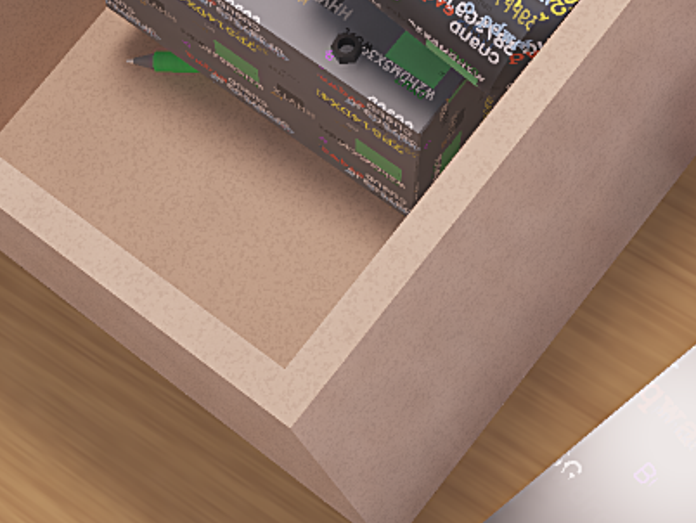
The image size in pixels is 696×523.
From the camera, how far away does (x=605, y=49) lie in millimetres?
609

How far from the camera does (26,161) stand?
2.680ft

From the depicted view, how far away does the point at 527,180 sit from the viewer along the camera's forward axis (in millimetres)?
620

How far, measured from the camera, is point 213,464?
757 mm

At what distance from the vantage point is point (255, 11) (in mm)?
698

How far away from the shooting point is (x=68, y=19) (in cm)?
81.8

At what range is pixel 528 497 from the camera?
0.715 meters
